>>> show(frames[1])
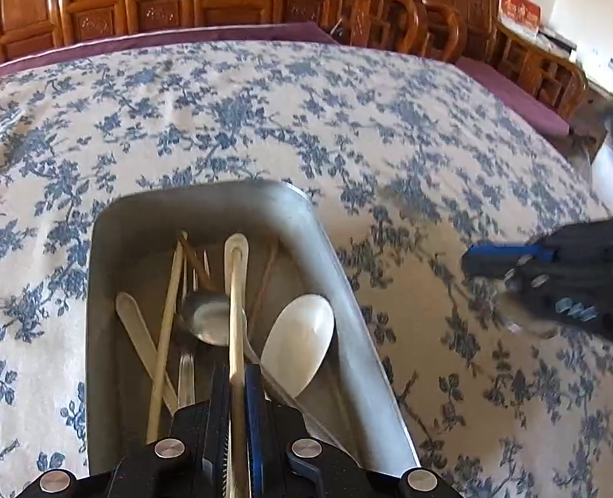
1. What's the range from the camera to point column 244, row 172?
31 centimetres
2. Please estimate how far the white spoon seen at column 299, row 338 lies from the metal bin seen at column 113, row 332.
10 centimetres
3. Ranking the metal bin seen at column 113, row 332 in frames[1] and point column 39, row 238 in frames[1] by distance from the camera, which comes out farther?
Point column 39, row 238 in frames[1]
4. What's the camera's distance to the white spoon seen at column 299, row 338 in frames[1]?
19 centimetres
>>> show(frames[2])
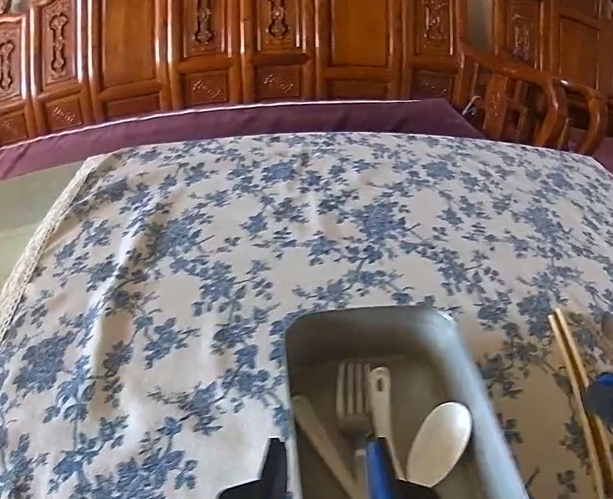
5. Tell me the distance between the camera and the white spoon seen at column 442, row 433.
25 centimetres
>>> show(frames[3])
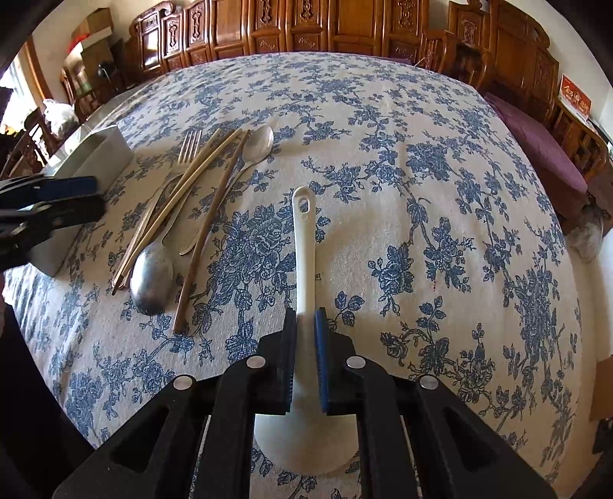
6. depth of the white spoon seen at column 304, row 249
15 centimetres
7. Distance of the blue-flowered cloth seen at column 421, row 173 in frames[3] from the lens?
19 centimetres
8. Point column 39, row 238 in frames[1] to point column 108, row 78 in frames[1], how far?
32 centimetres
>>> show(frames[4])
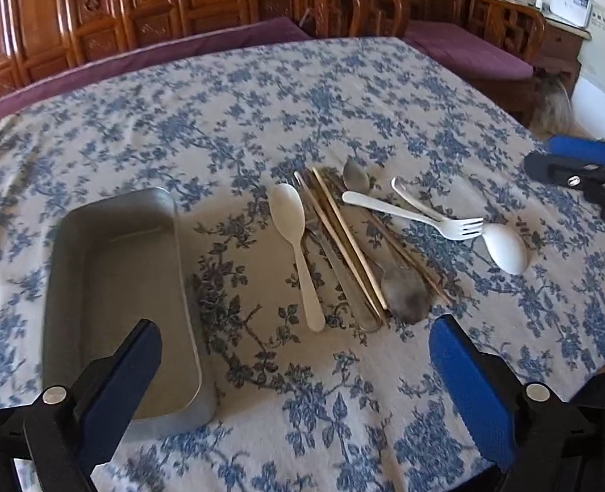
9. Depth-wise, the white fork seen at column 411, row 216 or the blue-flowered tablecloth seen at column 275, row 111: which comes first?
The white fork
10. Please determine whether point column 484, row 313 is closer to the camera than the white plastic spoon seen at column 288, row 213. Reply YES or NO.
YES
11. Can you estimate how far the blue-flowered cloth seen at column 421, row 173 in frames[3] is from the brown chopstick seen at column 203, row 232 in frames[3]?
19 centimetres
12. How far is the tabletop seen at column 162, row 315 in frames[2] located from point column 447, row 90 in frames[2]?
126 centimetres
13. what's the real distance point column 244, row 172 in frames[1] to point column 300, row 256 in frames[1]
11 centimetres
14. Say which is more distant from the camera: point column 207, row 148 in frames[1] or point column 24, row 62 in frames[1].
Point column 24, row 62 in frames[1]
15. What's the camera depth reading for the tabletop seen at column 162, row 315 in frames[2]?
37 centimetres
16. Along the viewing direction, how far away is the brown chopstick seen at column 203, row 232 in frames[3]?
16 centimetres
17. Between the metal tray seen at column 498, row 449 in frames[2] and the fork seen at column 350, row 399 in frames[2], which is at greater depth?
The fork
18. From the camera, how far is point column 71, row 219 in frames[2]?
52 centimetres
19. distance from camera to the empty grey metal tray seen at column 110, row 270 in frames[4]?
30 centimetres
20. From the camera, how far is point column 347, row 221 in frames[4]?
35 centimetres
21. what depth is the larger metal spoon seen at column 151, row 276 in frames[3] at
14 centimetres
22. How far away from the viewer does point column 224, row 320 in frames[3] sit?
13 centimetres
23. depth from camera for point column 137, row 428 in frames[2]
27 centimetres
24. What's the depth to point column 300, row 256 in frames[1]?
24 centimetres
